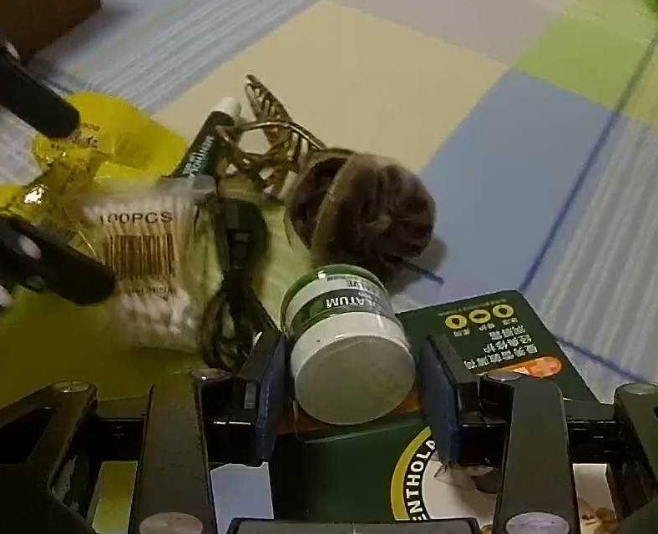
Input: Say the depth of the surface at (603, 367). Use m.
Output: Around 0.256 m
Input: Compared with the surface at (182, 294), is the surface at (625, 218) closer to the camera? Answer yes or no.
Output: No
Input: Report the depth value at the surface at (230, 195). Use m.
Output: Around 0.307 m
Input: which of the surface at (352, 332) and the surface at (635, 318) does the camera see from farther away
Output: The surface at (635, 318)
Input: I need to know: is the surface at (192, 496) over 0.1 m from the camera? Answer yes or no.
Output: No
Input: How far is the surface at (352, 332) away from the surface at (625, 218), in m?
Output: Around 0.235 m
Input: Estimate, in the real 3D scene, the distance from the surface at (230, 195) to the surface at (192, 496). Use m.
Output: Around 0.250 m
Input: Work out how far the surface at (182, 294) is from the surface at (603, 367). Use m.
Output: Around 0.183 m
